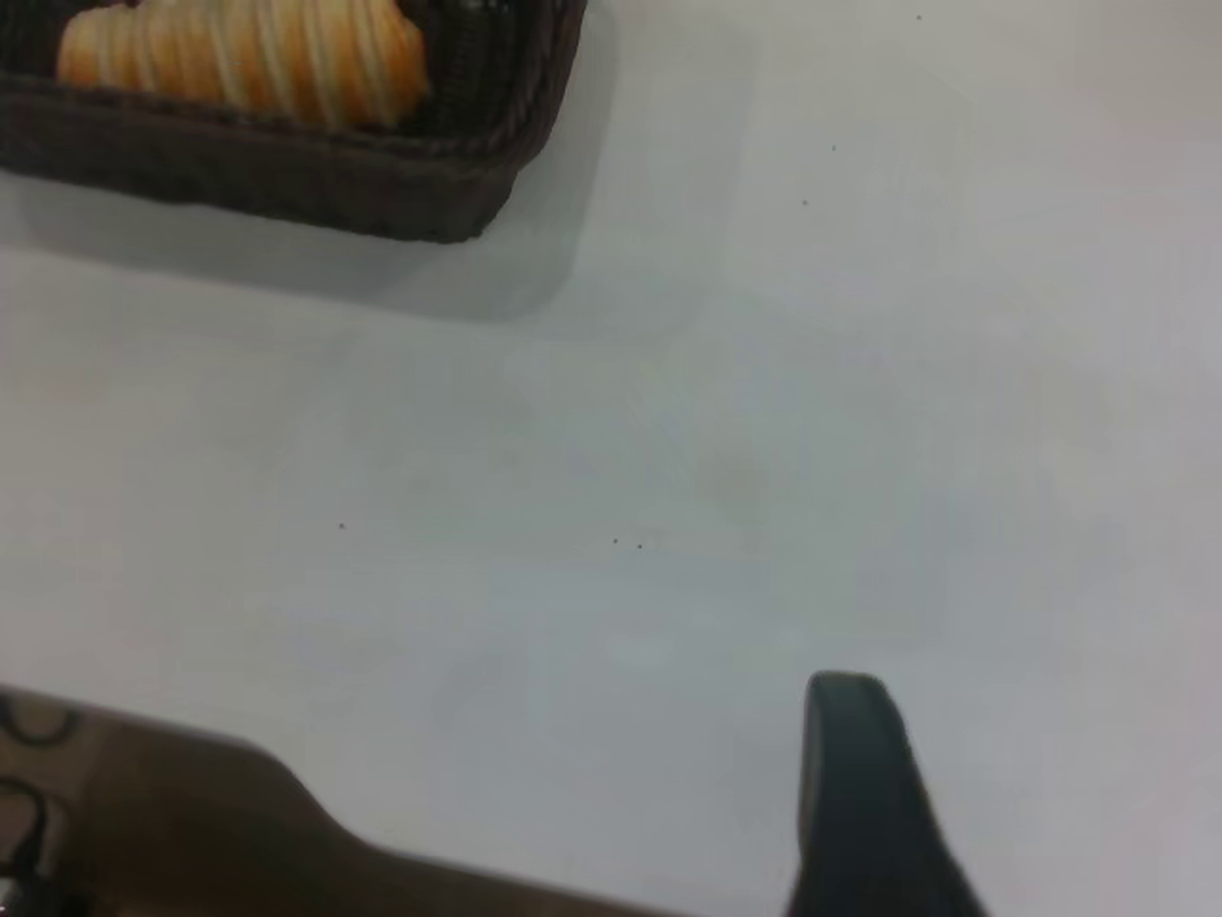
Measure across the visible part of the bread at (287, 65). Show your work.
Actual span ≈ 15.5 cm
Endpoints: (58, 65), (424, 65)
Span in pixels = 424 − 58 = 366 px
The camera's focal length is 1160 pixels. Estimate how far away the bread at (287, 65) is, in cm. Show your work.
Distance from the camera = focal length × actual span / span in pixels = 1160 × 15.5 / 366 = 49.1 cm
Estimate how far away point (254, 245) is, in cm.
52.4
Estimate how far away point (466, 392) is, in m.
0.491
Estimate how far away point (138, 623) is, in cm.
44.3
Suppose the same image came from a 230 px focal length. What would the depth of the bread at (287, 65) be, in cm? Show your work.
Distance from the camera = focal length × actual span / span in pixels = 230 × 15.5 / 366 = 9.7 cm
